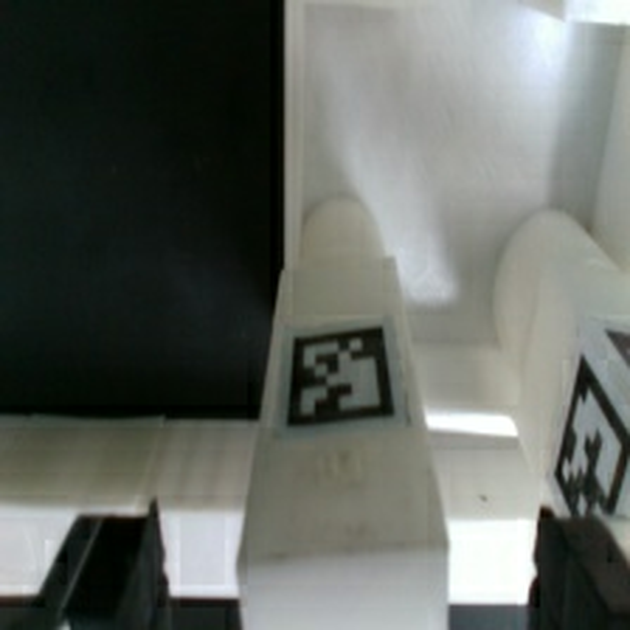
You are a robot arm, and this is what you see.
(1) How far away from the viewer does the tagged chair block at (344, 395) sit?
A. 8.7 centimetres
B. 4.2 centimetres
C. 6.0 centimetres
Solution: A
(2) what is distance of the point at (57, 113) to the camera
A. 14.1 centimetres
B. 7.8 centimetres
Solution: A
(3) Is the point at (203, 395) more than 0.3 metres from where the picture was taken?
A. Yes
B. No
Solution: B
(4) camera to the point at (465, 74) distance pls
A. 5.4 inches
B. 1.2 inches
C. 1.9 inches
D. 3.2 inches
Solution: A
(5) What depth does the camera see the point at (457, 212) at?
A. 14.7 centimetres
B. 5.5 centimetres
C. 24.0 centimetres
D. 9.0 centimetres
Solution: A
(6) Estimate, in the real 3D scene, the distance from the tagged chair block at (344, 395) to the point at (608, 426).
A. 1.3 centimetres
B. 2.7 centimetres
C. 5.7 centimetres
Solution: C
